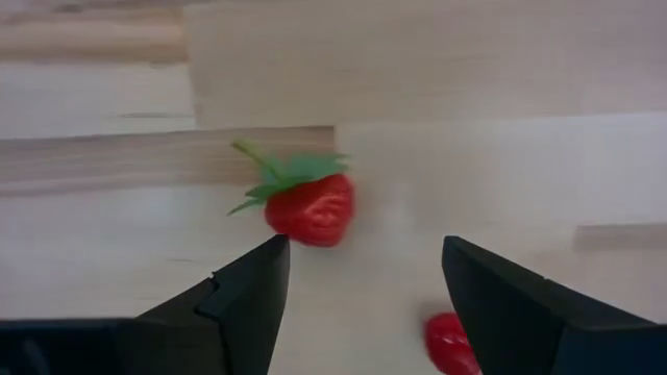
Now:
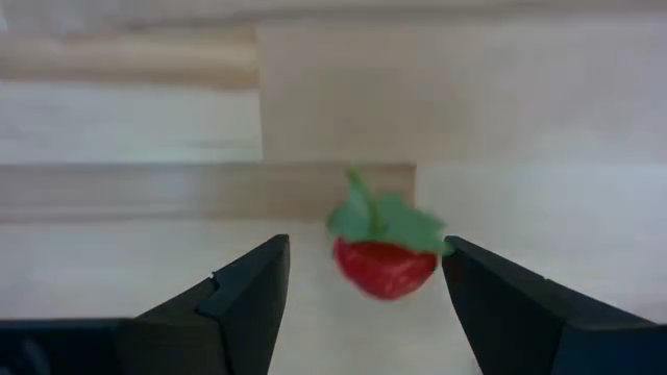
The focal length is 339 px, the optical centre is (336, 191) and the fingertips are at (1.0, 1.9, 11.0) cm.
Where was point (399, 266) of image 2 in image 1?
[313, 203]
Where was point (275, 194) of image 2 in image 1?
[210, 160]
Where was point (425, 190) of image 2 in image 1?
[347, 147]
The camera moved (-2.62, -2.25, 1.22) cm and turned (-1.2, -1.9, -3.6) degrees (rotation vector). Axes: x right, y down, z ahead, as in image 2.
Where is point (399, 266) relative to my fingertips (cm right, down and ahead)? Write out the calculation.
In image 1: (313, 203)
Lens distortion: small
Corrected for the turn = (313, 203) rotated by (1.2, 1.9, 3.6) degrees = (324, 195)
Shift in x = 324 - 399 = -75 px
Pixels from centre = 324 - 336 = -12 px
Depth = (focal length * move right - pixels from centre * move ahead) / shift = (339 * (-2.62) - (-12) * 1.22) / (-75) = (-888.18 - (-14.64)) / (-75) = -873.54 / (-75) = 11.6 cm
Right of the camera = (x - centre x) * depth / focal length = (399 - 336) * 11.6 / 339 = 2.2 cm
Down from the camera = (y - centre y) * depth / focal length = (266 - 191) * 11.6 / 339 = 2.6 cm
From the fingertips = (right, down, depth) - fingertips = (2.2, 2.6, 11.6) - (1.0, 1.9, 11.0) = (1.2, 0.7, 0.6) cm
Would closing now pinch that exact spot? yes
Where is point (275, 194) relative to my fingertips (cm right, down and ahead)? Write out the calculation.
In image 1: (210, 160)
Lens distortion: small
Corrected for the turn = (210, 160) rotated by (1.2, 1.9, 3.6) degrees = (225, 146)
Shift in x = 225 - 275 = -50 px
Pixels from centre = 225 - 336 = -111 px
Depth = (focal length * move right - pixels from centre * move ahead) / shift = (339 * (-2.62) - (-111) * 1.22) / (-50) = (-888.18 - (-135.42)) / (-50) = -752.76 / (-50) = 15.1 cm
Right of the camera = (x - centre x) * depth / focal length = (275 - 336) * 15.1 / 339 = -2.7 cm
Down from the camera = (y - centre y) * depth / focal length = (194 - 191) * 15.1 / 339 = 0.1 cm
From the fingertips = (right, down, depth) - fingertips = (-2.7, 0.1, 15.1) - (1.0, 1.9, 11.0) = (-3.7, -1.8, 4.1) cm
Would closing now pinch that exact spot? no
